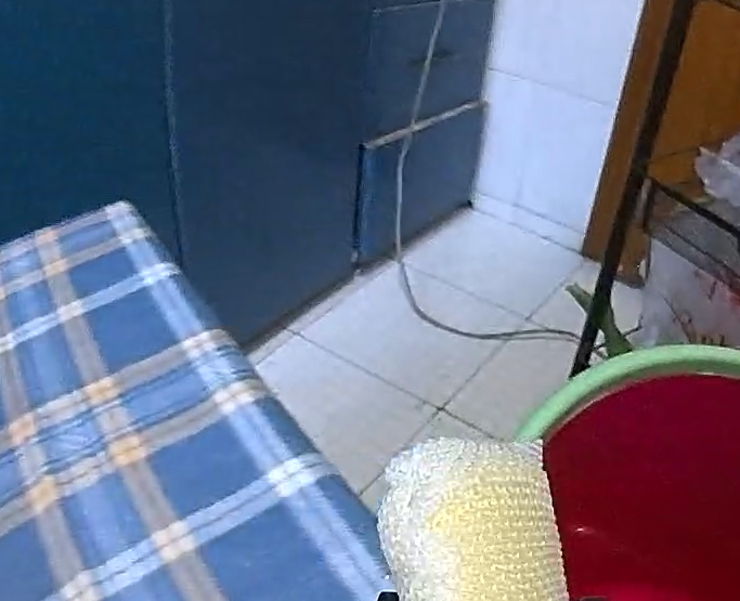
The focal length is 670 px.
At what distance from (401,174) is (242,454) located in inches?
40.44

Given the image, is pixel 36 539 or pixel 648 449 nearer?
pixel 36 539

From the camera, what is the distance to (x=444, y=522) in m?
0.102

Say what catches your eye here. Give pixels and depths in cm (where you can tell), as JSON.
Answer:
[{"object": "white cord", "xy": [438, 24]}, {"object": "checked tablecloth", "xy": [103, 522], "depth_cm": 21.5}]

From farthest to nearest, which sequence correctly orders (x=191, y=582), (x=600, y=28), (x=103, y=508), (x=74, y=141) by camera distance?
(x=600, y=28)
(x=74, y=141)
(x=103, y=508)
(x=191, y=582)

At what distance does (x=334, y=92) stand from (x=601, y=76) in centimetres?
53.9

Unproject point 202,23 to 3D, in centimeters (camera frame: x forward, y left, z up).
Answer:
(74.7, 21.1, 33.9)

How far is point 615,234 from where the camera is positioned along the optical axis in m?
0.552

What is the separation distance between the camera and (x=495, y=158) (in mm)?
1425

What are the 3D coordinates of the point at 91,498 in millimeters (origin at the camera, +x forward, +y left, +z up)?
(223, 104, -66)

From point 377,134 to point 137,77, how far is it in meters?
0.510

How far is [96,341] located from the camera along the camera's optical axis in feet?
0.964

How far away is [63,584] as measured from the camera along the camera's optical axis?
0.638ft

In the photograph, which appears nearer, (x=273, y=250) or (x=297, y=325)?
(x=273, y=250)

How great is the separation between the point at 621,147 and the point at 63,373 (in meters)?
1.162

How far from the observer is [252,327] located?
1.085 m

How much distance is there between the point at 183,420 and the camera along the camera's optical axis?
0.253m

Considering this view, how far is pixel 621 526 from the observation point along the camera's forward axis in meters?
0.382
